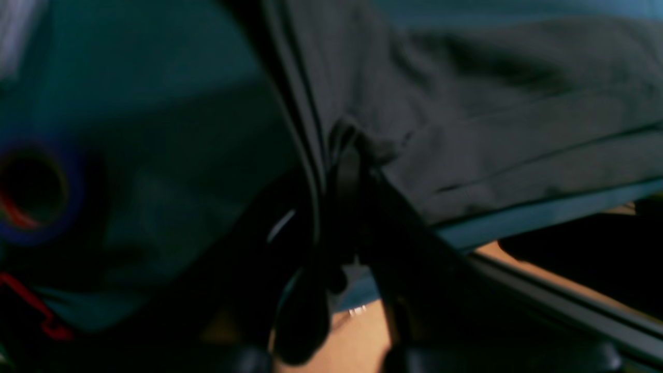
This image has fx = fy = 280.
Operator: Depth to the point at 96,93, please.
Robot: 14.2 centimetres
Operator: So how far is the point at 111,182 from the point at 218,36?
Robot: 9.7 centimetres
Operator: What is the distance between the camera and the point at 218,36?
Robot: 15.1 centimetres
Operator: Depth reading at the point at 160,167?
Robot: 15.5 centimetres
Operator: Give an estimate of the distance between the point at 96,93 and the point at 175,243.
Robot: 8.7 centimetres
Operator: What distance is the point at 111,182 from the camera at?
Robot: 14.9 centimetres
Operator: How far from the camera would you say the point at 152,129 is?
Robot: 15.1 centimetres
